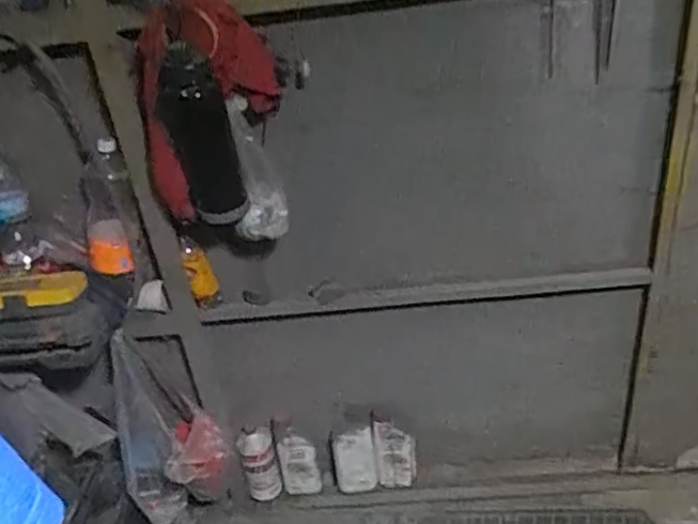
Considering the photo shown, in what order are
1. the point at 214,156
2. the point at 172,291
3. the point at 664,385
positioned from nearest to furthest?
1. the point at 214,156
2. the point at 172,291
3. the point at 664,385

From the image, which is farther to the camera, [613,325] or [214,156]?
[613,325]

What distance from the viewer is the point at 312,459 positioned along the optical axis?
1.474 meters

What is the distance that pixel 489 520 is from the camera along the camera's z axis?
1.416 m

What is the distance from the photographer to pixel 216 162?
1009mm

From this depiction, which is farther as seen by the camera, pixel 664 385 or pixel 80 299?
pixel 664 385

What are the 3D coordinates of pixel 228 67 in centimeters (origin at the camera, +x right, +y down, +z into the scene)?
(-19.3, -31.0, 102.3)

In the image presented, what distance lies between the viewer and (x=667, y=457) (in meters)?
1.467

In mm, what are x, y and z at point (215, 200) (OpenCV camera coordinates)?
(-219, -101, 1050)

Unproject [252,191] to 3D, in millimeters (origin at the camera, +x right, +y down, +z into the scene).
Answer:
(-162, -118, 1079)

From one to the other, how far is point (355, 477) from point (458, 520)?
0.817 feet

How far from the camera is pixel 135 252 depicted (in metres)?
1.193

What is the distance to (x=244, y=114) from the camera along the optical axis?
1.055 meters

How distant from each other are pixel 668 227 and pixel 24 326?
1.161 metres

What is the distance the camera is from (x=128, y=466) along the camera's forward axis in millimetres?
1298

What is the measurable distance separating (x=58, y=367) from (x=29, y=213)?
294mm

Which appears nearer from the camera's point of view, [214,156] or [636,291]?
[214,156]

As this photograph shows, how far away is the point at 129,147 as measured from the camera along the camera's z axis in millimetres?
1079

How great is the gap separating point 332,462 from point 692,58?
1.100 meters

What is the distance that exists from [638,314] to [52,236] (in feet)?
3.835

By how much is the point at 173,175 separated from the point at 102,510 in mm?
699

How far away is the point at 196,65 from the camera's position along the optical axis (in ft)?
3.042

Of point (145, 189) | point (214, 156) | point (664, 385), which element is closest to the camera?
point (214, 156)
